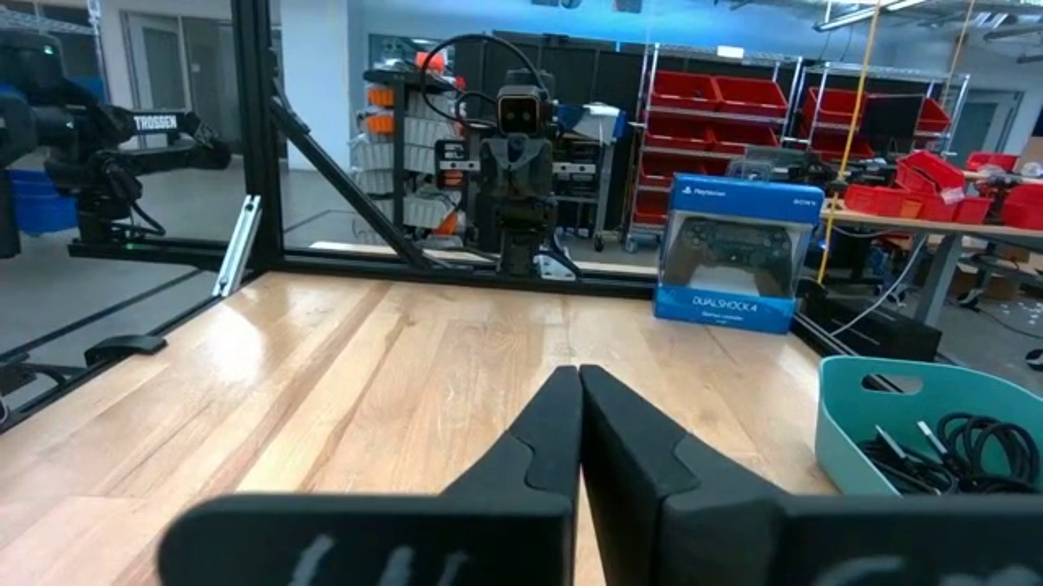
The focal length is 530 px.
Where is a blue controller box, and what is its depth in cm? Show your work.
Position in the image: (740, 222)
Opposite edges: (728, 325), (748, 181)
Apparent size = sqrt((748 - 728)^2 + (325 - 181)^2) = 145 px
Actual size: about 17.8 cm
Distance from the camera = focal length * actual size / apparent size = 530 * 17.8 / 145 = 65.1 cm
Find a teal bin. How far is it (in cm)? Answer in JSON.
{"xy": [957, 389], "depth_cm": 40.3}
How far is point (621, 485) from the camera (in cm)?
7.3
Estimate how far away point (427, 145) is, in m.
2.46
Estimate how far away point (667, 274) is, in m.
0.68
